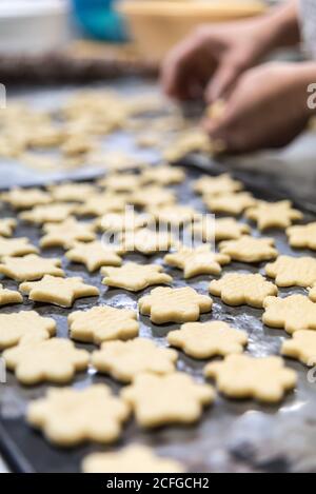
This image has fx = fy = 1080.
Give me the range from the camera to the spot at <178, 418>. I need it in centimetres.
about 50.9 centimetres
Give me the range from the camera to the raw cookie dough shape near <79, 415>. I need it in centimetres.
about 50.6 centimetres
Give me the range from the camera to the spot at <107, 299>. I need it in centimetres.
about 65.3 centimetres
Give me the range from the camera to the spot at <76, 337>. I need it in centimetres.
about 59.2 centimetres
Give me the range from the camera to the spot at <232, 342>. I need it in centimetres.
about 57.7 centimetres
